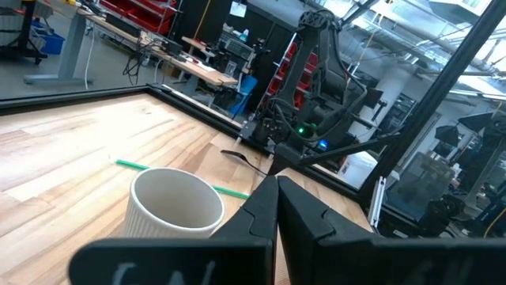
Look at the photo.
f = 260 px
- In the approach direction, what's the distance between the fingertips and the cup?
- 0.126 meters
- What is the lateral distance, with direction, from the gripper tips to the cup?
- Left by 0.091 meters
